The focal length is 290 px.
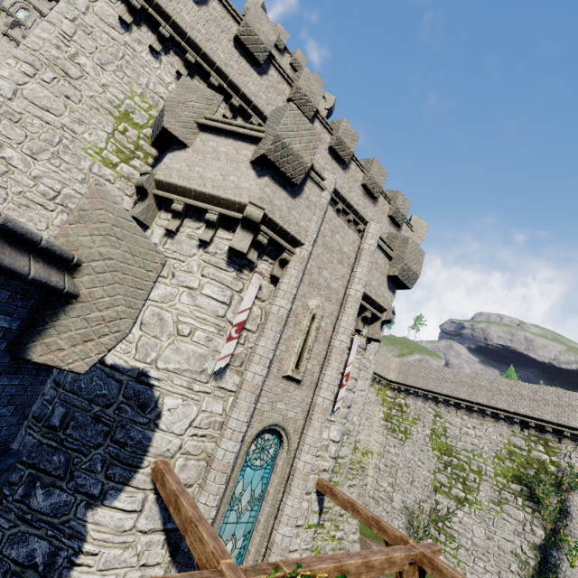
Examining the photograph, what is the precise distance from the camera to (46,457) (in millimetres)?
6531

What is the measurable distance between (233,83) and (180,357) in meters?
10.7

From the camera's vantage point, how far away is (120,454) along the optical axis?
6.47 meters

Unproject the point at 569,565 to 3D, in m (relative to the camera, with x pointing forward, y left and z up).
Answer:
(18.34, -17.80, -17.57)

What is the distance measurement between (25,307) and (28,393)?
1163mm

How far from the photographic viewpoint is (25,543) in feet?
19.7

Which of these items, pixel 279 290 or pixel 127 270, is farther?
pixel 279 290

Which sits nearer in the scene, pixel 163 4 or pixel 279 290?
pixel 279 290

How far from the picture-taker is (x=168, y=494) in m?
5.72

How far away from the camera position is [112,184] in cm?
909

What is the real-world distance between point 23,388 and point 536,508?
103 feet

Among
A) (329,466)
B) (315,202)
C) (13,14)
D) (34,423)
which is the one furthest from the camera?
(13,14)

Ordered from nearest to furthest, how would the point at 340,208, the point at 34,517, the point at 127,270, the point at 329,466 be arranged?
1. the point at 127,270
2. the point at 34,517
3. the point at 329,466
4. the point at 340,208

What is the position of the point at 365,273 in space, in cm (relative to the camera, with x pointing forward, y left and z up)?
(1073, -283, 59)

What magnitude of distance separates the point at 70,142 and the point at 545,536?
34.4 metres

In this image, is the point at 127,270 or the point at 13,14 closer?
the point at 127,270

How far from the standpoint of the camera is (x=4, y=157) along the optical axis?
24.8ft

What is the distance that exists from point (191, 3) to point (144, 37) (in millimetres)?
2317

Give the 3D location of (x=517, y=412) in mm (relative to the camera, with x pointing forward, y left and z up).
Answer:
(23688, -18765, -10104)

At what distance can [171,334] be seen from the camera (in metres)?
7.30

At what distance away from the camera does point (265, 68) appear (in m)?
12.4

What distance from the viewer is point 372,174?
53.6ft

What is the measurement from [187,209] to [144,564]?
867cm
